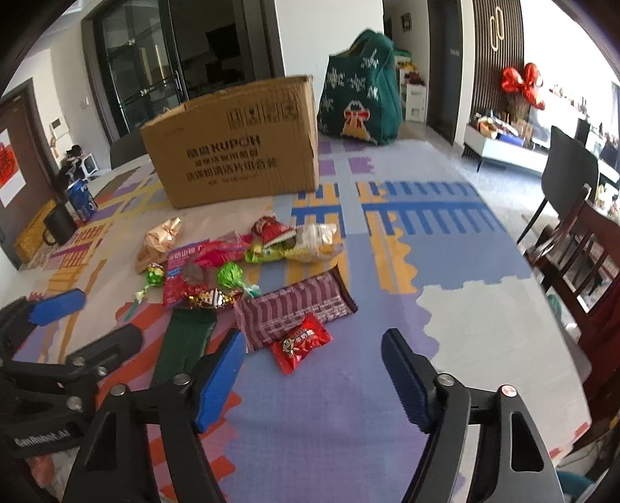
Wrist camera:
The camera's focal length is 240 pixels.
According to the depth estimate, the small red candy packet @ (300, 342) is 0.160 m from the camera.
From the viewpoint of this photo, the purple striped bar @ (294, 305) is 0.185 m away.
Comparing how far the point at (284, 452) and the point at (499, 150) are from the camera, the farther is the point at (499, 150).
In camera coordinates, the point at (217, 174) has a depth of 0.281 m.
